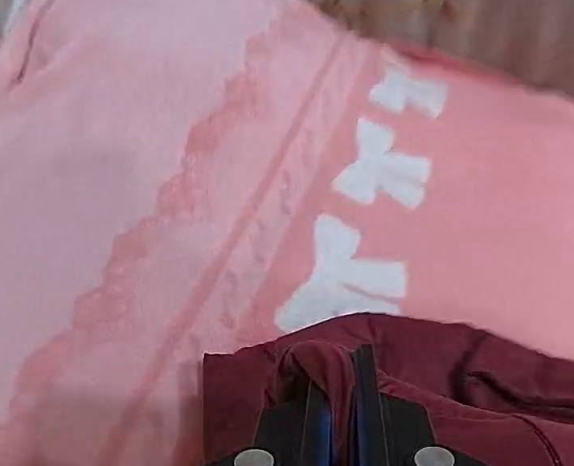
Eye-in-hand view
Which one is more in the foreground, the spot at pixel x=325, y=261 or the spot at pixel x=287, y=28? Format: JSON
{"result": "spot at pixel x=325, y=261"}
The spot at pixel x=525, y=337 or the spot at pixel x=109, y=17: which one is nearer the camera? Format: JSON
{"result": "spot at pixel x=525, y=337"}
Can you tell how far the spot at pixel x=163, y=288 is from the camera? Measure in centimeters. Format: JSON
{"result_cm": 34.7}
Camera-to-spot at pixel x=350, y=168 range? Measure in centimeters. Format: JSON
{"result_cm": 46.3}
